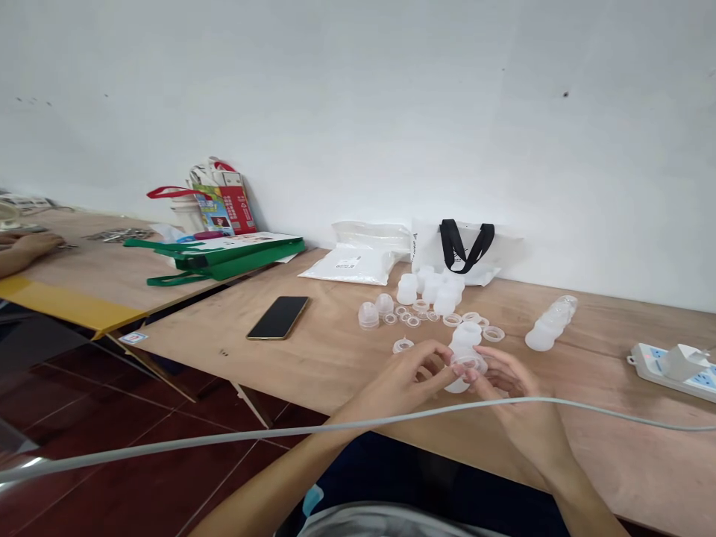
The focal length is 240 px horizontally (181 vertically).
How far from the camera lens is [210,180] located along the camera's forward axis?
0.882m

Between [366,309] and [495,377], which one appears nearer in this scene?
[495,377]

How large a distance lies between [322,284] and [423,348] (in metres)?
0.495

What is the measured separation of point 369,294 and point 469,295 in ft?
0.931

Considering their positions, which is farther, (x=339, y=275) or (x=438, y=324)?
(x=339, y=275)

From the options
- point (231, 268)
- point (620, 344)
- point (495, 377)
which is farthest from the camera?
point (231, 268)

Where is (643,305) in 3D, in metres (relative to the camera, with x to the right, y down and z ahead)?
(0.841, 0.145, 0.545)

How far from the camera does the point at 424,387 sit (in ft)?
0.796

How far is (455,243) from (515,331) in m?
0.302

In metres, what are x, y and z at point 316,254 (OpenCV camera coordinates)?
(-0.145, -0.067, 0.938)

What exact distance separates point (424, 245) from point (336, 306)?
30.1cm

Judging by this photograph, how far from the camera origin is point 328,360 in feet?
1.524

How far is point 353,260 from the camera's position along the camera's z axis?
759 millimetres

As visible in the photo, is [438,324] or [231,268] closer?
[438,324]

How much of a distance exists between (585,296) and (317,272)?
2.720 feet

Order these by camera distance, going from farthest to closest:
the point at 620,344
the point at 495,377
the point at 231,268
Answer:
the point at 231,268 > the point at 620,344 > the point at 495,377

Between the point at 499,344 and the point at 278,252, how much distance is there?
75.2cm

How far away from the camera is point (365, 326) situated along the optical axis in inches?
20.81

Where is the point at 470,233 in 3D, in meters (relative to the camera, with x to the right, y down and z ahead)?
(0.272, -0.113, 0.534)

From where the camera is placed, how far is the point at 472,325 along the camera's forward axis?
0.381 metres

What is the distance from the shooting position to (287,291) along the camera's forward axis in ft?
2.287

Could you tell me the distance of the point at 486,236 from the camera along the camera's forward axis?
516mm

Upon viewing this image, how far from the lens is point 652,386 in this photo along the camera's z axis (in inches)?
12.69
